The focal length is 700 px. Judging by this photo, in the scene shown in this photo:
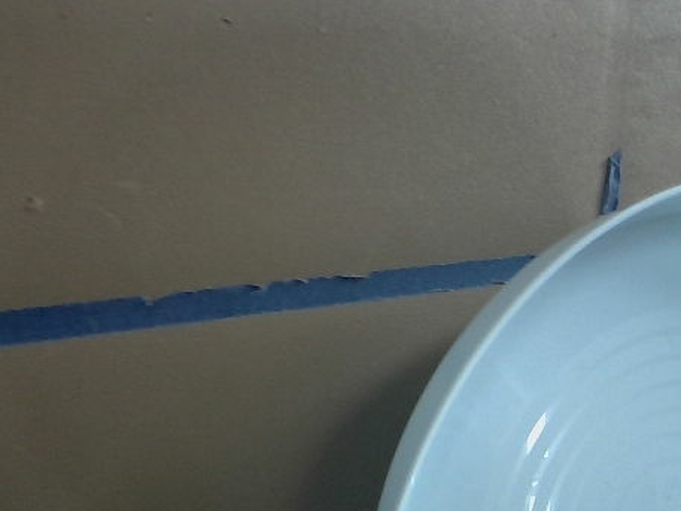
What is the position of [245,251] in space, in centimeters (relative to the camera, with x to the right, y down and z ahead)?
(-2.8, -0.1, 20.6)

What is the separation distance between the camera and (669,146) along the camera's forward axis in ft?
0.873

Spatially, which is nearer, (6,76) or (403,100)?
(6,76)

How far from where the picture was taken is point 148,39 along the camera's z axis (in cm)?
18.5

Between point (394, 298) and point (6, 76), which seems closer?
point (6, 76)

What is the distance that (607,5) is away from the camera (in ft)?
0.799

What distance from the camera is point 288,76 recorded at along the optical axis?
20.2cm

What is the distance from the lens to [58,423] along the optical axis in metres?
0.191

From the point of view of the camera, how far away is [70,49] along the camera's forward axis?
17.8cm

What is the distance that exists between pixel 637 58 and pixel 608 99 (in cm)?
1.9

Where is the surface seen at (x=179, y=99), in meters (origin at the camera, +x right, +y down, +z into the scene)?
(-0.044, -0.043, 0.191)

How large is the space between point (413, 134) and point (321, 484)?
0.116 metres

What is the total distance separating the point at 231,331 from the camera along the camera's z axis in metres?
0.207

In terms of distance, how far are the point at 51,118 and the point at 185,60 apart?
39mm

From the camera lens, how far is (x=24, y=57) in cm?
17.4

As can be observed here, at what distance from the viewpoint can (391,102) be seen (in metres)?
0.217

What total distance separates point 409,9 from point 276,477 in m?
0.151

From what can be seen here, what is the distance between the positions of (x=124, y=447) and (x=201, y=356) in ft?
0.110

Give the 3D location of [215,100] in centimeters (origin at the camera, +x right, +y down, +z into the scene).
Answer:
(-3.5, -4.3, 19.5)
